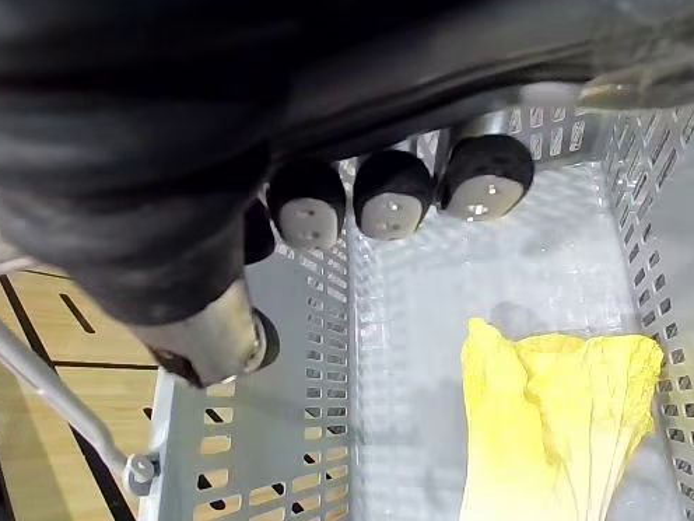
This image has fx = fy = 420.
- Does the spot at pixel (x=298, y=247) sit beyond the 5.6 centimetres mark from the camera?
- yes
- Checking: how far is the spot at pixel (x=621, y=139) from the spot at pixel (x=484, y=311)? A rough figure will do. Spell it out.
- fourteen centimetres
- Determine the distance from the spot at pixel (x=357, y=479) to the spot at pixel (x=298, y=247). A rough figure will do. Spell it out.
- twenty-seven centimetres
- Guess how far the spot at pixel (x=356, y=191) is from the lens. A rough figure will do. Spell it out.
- ten centimetres
